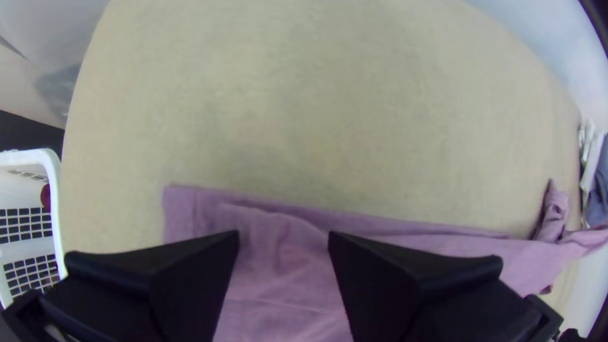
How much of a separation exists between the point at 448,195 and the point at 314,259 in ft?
0.40

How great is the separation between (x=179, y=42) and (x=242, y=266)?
183 millimetres

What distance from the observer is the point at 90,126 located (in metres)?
0.13

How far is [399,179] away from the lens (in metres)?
0.16

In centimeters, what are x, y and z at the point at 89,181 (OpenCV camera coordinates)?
(-18.0, 0.8, 13.1)

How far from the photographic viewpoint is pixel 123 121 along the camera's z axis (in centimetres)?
13.9

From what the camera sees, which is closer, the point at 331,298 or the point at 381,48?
the point at 331,298

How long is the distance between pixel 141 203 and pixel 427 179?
8.58 inches

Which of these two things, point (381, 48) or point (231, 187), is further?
point (381, 48)

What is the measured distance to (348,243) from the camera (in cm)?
8.1

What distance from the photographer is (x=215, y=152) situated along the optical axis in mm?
146

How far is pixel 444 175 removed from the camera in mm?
165

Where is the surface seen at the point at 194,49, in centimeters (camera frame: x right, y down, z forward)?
(-8.4, -9.8, 14.9)

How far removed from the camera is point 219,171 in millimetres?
145

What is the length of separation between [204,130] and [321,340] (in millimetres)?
181

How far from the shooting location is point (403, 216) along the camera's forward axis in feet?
0.52

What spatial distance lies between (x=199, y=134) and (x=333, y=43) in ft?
0.41

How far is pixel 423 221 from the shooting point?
0.16 meters

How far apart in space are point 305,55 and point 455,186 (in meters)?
0.16

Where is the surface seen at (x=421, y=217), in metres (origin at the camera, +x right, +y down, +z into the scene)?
(0.091, 0.035, 0.159)
